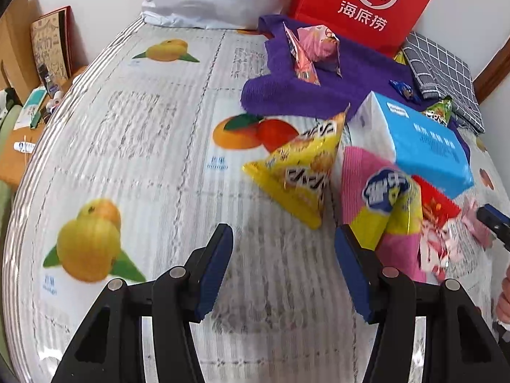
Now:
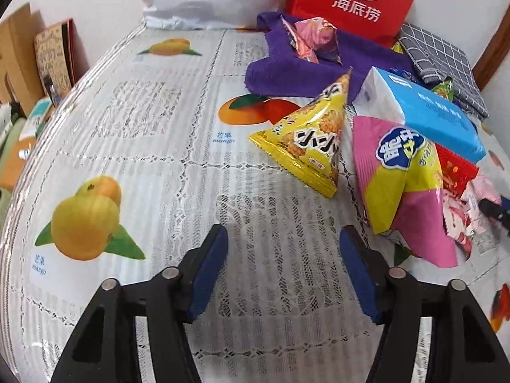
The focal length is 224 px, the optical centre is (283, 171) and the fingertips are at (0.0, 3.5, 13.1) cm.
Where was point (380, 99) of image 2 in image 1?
[375, 128]
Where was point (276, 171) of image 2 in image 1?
[266, 202]
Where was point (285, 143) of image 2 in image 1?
[276, 178]
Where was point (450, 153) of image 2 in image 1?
[435, 191]
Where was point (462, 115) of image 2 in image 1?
[455, 143]
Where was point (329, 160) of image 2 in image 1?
[316, 197]
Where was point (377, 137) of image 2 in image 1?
[365, 175]
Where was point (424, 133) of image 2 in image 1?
[413, 170]
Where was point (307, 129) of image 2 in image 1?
[299, 168]
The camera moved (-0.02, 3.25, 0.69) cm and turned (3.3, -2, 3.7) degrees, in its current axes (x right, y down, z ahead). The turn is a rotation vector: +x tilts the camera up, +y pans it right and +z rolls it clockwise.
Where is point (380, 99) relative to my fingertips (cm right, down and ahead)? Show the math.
Match in image 1: (375, 128)
Lens distortion: too large to triangulate
Estimated depth ≈ 18.5 cm
Right of the camera ≈ 8.9 cm
Down from the camera ≈ -6.6 cm
Offset = (right, down, depth) − fingertips = (8.9, -6.6, 18.5) − (0.0, 3.5, 13.1) = (8.9, -10.1, 5.4) cm
Between the fingers? no
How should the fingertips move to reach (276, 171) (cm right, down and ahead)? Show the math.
Match in image 1: (266, 202)
Lens distortion: small
With the camera's turn undone = (266, 202) rotated by (-3.3, 2, -3.7) degrees = (276, 216)
Disparity in y = 216 − 171 = 45 px
Pixels from centre = 216 − 171 = 45 px
Depth = (focal length × move down − pixels from centre × move ahead) / disparity = (224 × 3.25 − 45 × 0.69) / 45 = (728 − 31.05) / 45 = 696.95 / 45 = 15.5 cm
Right of the camera = (x − centre x) × depth / focal length = (276 − 283) × 15.5 / 224 = -0.5 cm
Down from the camera = (y − centre y) × depth / focal length = (171 − 171) × 15.5 / 224 = 0.0 cm
Offset = (right, down, depth) − fingertips = (-0.5, 0.0, 15.5) − (0.0, 3.5, 13.1) = (-0.5, -3.5, 2.4) cm
Between the fingers? no
